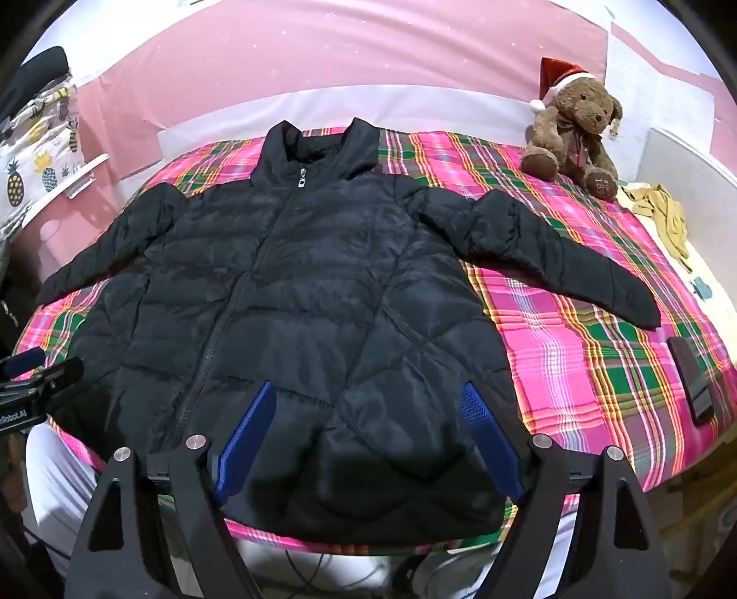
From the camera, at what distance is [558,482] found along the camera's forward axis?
50 mm

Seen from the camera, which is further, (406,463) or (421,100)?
(421,100)

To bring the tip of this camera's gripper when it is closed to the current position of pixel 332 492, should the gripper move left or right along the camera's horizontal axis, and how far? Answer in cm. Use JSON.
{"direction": "left", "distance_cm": 2.2}

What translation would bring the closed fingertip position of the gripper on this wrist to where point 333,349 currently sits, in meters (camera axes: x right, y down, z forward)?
(-0.028, -0.003, 0.101)

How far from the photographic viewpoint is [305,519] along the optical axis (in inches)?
5.33

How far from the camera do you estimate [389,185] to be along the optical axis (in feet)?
1.444

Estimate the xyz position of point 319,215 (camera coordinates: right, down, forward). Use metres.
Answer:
(-0.067, -0.133, 0.386)

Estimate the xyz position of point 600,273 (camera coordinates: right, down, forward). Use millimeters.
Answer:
(350, -53, 315)

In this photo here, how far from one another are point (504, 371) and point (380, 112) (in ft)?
2.886

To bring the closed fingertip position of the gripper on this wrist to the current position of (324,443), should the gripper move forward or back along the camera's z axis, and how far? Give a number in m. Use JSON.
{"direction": "forward", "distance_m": 0.044}

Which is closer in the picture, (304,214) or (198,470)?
(198,470)

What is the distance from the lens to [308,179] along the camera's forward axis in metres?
0.472

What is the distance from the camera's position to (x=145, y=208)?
1.205 feet

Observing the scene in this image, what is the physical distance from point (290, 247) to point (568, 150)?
83.1cm

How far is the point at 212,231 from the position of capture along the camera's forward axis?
0.364 metres

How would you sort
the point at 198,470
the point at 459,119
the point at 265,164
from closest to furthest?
1. the point at 198,470
2. the point at 265,164
3. the point at 459,119

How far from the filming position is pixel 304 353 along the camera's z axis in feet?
0.732

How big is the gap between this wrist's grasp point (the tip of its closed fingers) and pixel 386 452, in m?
0.073

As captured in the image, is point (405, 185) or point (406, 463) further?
point (405, 185)

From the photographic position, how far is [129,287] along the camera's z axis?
0.276 meters

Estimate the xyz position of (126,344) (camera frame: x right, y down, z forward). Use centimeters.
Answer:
(-25.7, 3.8, 22.2)

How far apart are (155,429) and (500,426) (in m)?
0.232

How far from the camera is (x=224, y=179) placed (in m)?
0.590

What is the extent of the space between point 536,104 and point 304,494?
40.42 inches

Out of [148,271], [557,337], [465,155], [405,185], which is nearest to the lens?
[557,337]

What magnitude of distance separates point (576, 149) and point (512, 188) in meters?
0.334
